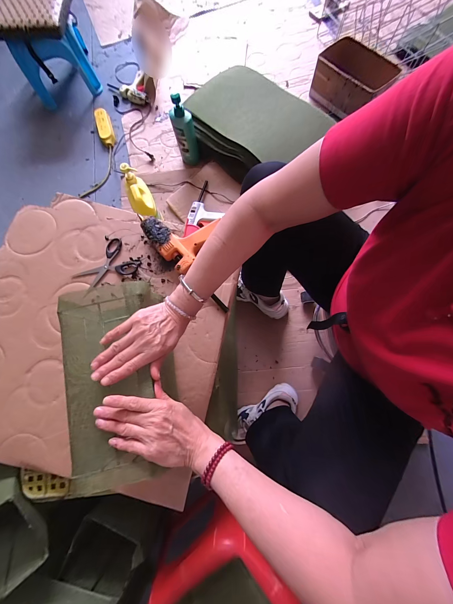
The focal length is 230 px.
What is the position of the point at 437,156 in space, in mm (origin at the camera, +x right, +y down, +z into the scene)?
(164, -113, 180)

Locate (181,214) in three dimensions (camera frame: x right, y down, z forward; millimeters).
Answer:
(-185, -354, 939)

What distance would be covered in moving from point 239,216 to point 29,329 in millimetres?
517

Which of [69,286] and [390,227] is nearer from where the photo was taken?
[390,227]

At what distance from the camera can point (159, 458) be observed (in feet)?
1.020

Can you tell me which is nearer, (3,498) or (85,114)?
(3,498)

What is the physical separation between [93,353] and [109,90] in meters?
1.348

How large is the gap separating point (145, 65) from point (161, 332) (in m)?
1.448

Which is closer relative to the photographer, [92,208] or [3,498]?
[3,498]

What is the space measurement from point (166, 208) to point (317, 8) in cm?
131.6

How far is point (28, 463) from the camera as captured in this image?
451 millimetres

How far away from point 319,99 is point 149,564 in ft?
5.996

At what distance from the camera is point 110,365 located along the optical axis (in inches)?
13.41

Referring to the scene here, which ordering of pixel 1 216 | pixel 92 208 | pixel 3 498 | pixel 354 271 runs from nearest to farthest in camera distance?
pixel 354 271
pixel 3 498
pixel 92 208
pixel 1 216

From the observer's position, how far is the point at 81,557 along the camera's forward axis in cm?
54.9

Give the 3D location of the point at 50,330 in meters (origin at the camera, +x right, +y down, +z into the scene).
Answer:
(-0.383, 0.062, 0.503)

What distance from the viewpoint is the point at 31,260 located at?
0.537m

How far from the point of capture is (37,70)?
95.6cm

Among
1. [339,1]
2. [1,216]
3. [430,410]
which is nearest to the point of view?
[430,410]

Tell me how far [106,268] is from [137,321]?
25.2 centimetres

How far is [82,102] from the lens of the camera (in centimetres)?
108.1

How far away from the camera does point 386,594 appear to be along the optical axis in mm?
189

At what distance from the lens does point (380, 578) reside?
0.639ft
